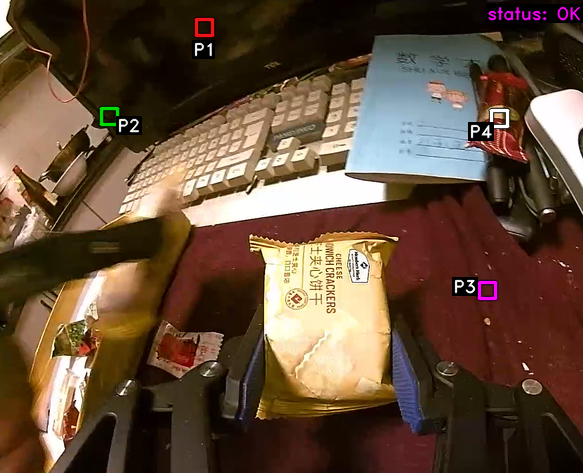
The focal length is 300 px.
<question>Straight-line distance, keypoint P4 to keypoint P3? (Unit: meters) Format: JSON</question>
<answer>{"result_m": 0.092}</answer>
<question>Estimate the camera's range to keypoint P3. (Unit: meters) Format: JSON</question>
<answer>{"result_m": 0.116}</answer>
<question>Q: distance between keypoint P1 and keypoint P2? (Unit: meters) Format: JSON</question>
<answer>{"result_m": 0.279}</answer>
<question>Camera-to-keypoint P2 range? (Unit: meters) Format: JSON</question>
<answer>{"result_m": 0.421}</answer>
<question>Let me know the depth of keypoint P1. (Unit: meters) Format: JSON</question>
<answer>{"result_m": 0.255}</answer>
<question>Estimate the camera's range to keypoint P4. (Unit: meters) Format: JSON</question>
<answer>{"result_m": 0.119}</answer>
